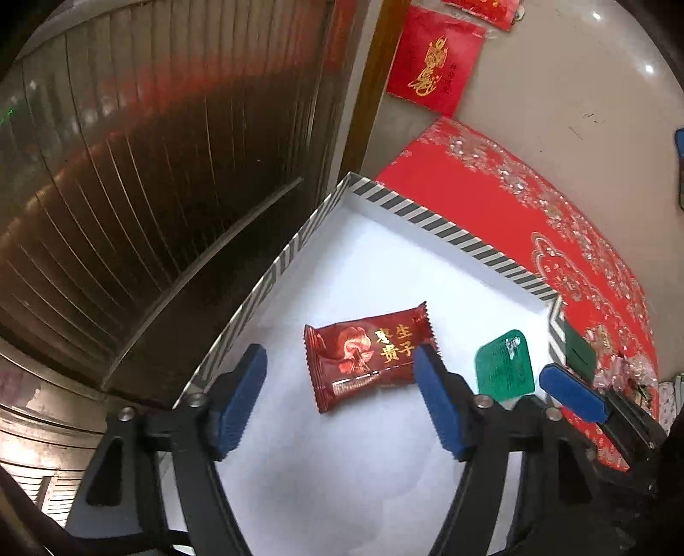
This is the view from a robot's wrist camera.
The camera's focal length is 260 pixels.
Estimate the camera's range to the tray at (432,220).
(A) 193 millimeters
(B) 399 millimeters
(A)
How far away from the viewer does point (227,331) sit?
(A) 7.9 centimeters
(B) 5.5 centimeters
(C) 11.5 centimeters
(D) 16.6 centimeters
(C)
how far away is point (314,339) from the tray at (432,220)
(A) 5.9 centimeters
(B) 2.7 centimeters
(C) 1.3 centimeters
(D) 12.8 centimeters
(D)
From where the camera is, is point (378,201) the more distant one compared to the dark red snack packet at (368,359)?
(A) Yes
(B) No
(A)
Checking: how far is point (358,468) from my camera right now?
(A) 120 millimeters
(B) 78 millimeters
(A)
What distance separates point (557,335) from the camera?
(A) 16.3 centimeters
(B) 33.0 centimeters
(A)
